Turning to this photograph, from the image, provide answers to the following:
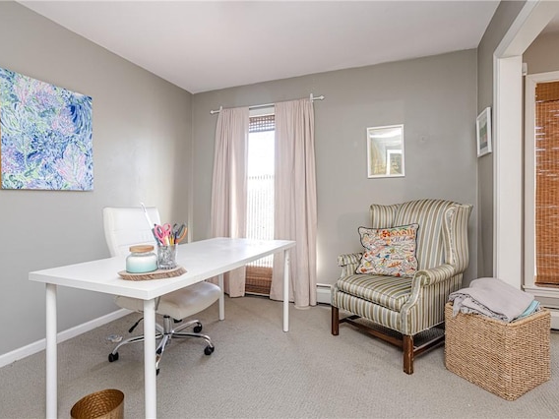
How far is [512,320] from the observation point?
168cm

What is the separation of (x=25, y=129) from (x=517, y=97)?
338 centimetres

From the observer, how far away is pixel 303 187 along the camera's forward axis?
3331 mm

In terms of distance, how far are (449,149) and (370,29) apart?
50.6 inches

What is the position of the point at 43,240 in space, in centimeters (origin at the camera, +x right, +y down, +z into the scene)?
(-172, 23, 231)

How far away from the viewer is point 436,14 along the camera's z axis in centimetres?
231

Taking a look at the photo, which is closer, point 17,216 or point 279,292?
point 17,216

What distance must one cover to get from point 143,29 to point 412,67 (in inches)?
95.5

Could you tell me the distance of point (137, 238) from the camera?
220cm

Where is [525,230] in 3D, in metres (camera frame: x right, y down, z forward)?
(2.10, 0.18, 2.69)

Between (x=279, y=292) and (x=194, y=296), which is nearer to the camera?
(x=194, y=296)

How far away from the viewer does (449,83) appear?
292cm

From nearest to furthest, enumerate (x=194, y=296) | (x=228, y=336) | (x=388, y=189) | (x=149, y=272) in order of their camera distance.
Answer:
(x=149, y=272)
(x=194, y=296)
(x=228, y=336)
(x=388, y=189)

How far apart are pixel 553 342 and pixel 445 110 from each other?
2.05 metres

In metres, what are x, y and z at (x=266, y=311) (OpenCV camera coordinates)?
(-0.13, 1.00, 3.11)

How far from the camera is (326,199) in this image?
3364 millimetres

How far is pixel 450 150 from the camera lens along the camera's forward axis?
2921 millimetres

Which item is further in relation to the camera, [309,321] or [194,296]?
[309,321]

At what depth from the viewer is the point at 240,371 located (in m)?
1.97

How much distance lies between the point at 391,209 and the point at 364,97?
120 centimetres

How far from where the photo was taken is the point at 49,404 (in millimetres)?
1480

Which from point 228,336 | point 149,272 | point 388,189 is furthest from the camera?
point 388,189

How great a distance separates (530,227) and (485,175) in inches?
25.1
